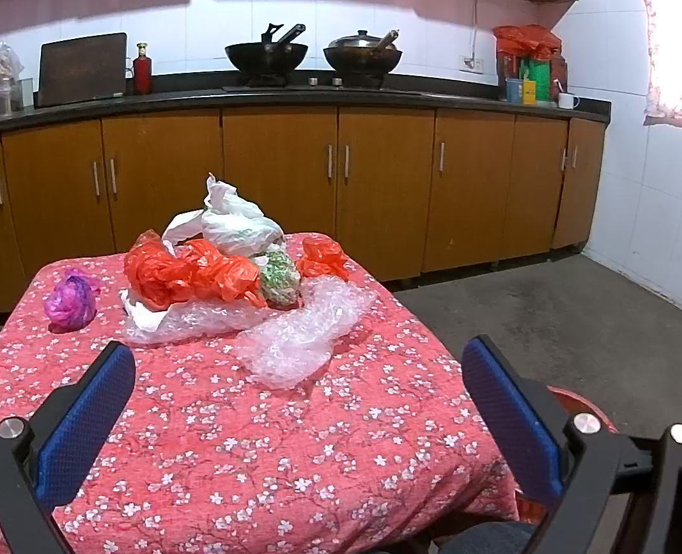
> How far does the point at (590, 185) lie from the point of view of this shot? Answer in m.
1.794 m.
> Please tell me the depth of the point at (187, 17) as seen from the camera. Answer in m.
1.345 m.
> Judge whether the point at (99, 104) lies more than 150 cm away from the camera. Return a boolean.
False
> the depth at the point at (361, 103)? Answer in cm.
122.3 cm.
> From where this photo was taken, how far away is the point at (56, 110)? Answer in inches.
35.2 in.
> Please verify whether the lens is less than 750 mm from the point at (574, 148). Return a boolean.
False
